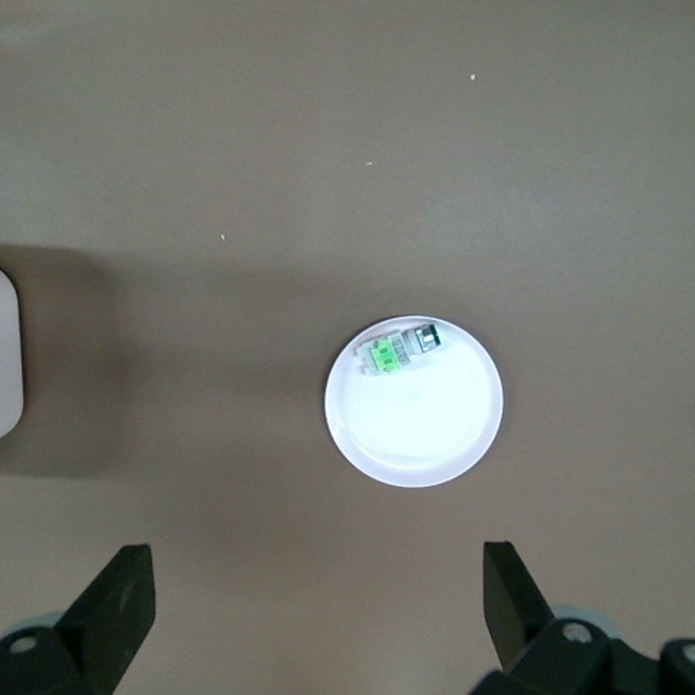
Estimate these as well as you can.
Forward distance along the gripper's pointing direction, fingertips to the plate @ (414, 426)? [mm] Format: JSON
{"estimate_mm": 435}
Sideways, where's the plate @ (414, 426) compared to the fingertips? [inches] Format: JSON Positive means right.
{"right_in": 3.1}
